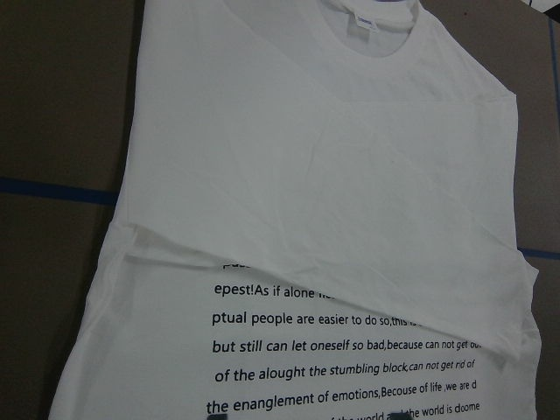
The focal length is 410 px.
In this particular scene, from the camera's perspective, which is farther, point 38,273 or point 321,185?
point 321,185

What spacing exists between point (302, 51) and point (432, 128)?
18.5 centimetres

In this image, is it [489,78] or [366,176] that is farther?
[489,78]

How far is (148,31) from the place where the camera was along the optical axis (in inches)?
13.29

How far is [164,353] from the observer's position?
0.994 ft

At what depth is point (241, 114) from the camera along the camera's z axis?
14.41 inches

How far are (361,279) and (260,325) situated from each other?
0.12 m

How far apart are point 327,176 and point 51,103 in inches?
9.50

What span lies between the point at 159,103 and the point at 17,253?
5.99 inches

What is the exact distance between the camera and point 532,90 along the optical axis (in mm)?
607

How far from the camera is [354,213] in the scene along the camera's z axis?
1.338ft

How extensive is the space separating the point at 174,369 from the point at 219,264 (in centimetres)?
8.5

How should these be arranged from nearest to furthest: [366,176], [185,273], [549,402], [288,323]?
[185,273], [288,323], [366,176], [549,402]

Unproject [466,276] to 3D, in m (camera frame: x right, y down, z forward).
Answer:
(0.214, 0.074, 0.468)

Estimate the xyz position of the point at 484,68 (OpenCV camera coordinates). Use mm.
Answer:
(279, -197, 556)

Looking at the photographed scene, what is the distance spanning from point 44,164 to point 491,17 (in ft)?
2.00

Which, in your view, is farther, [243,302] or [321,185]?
[321,185]

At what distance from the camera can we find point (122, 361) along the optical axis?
11.38 inches

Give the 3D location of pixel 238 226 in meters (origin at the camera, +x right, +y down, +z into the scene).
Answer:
(-0.036, 0.012, 0.346)

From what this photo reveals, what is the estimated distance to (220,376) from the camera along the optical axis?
1.050ft

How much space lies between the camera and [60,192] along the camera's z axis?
0.29 meters

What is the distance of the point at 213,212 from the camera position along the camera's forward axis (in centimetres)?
33.8

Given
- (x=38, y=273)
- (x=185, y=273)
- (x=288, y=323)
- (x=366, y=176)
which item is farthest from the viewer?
(x=366, y=176)
